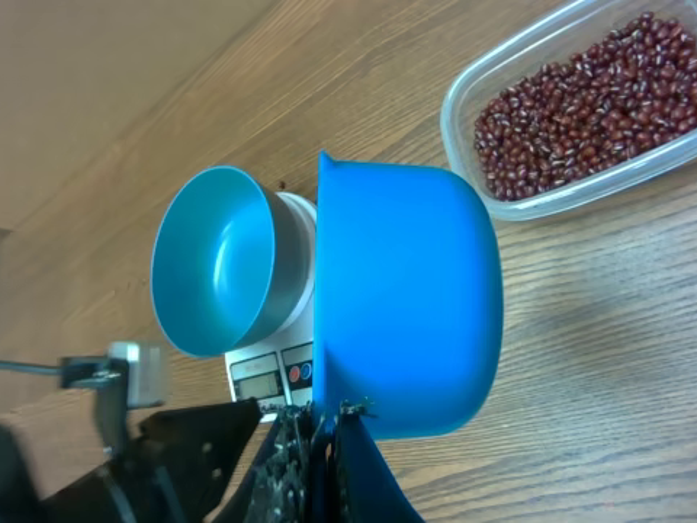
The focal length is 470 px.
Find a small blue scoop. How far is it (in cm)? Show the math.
Position in the image: (408, 334)
Opposite edges: (315, 295), (501, 300)
Size in the image = sqrt((501 - 315)**2 + (300 - 295)**2) = 186 px
Physical size ~ 4.1 cm
Distance = focal length * physical size / size in the image = 470 * 4.1 / 186 = 10.4 cm
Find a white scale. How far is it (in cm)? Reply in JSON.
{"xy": [269, 368], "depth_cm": 45.3}
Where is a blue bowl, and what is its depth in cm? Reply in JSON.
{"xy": [230, 259], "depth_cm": 48.0}
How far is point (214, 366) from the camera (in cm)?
53.1
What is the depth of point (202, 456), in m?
0.306
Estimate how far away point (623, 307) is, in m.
0.303
